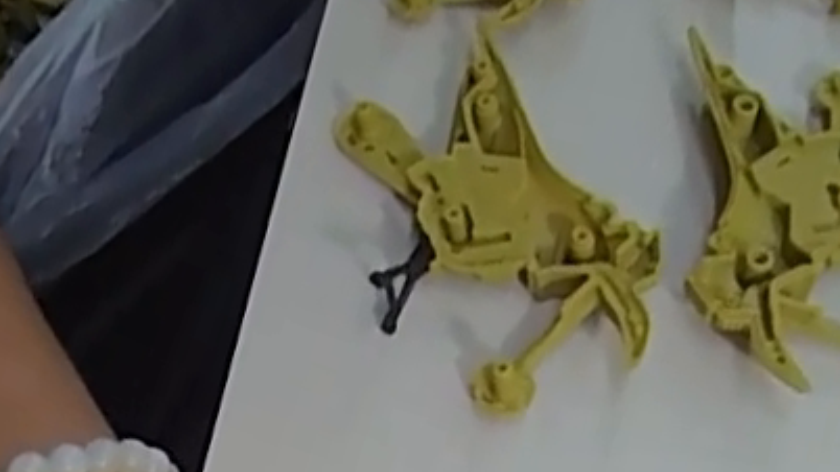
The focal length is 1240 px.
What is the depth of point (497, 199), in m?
0.292
